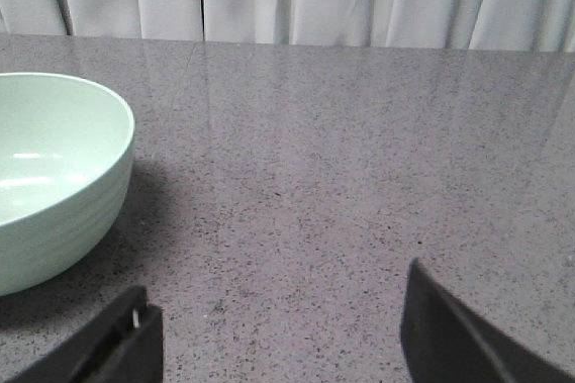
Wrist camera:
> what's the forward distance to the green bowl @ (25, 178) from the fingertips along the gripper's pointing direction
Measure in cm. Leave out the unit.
29.5
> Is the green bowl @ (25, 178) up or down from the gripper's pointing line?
down
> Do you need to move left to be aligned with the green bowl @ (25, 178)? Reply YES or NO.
YES.
